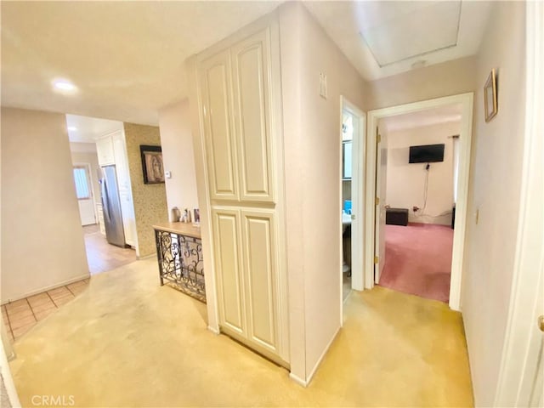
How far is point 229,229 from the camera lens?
1.79 metres

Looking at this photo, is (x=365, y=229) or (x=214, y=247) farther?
(x=365, y=229)

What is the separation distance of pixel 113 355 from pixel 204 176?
1.65 metres

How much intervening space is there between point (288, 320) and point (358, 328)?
0.90 meters

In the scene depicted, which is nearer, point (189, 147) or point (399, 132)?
point (189, 147)

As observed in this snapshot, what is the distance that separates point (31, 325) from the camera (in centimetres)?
231

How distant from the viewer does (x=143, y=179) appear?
402 cm

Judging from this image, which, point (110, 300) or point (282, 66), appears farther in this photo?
point (110, 300)

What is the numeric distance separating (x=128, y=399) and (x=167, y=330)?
67cm

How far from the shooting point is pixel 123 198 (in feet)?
13.9

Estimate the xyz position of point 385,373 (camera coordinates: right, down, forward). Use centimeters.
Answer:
(80, 119, 159)

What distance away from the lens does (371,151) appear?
244cm

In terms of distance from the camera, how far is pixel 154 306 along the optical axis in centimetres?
256

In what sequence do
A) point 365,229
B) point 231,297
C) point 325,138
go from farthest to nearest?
point 365,229
point 231,297
point 325,138

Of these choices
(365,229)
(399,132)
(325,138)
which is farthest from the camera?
(399,132)

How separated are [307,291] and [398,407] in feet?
2.76

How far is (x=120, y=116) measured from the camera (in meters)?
3.32

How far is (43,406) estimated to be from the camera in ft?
4.79

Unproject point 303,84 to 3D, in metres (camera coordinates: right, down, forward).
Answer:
(0.18, -0.69, 1.31)

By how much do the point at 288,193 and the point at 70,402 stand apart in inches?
77.6

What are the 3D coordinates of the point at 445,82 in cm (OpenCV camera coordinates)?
(160, -112, 209)

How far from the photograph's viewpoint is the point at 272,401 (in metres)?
1.43

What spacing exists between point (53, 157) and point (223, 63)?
298cm
